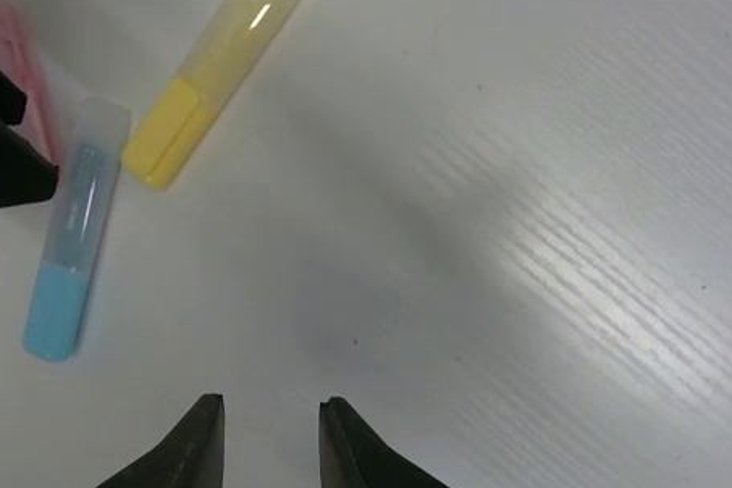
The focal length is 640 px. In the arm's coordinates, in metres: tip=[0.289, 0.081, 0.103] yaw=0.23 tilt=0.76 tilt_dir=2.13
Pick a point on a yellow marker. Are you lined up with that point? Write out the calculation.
Yellow marker: at (223, 60)
Going straight down, the gripper lands at: (358, 333)
Error right in the image ≈ -0.052 m
Error up in the image ≈ 0.108 m
Image right, in the arm's axes = (cos(yaw), sin(yaw)) = (cos(0.23), sin(0.23)) = (0.974, 0.228)
Image up, in the arm's axes = (-sin(yaw), cos(yaw)) = (-0.228, 0.974)
Move = error right × image right + error up × image up = -0.052 × (0.974, 0.228) + 0.108 × (-0.228, 0.974) = (-0.075, 0.093) m
Goal = tip + move = (0.289, 0.081) + (-0.075, 0.093) = (0.214, 0.174) m
Distance to move = √((-0.075)² + 0.093²) = 0.119 m
Lined up (within 0.02 m)? 0.119 ≥ 0.02, so no
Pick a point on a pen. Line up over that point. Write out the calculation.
Pen: at (68, 256)
Going straight down, the gripper lands at: (358, 333)
Error right in the image ≈ -0.126 m
Error up in the image ≈ 0.031 m
Image right, in the arm's axes = (cos(yaw), sin(yaw)) = (cos(0.23), sin(0.23)) = (0.974, 0.228)
Image up, in the arm's axes = (-sin(yaw), cos(yaw)) = (-0.228, 0.974)
Move = error right × image right + error up × image up = -0.126 × (0.974, 0.228) + 0.031 × (-0.228, 0.974) = (-0.130, 0.001) m
Goal = tip + move = (0.289, 0.081) + (-0.130, 0.001) = (0.159, 0.082) m
Distance to move = √((-0.130)² + 0.001²) = 0.130 m
Lined up to begin with (within 0.02 m)? 0.130 ≥ 0.02, so no
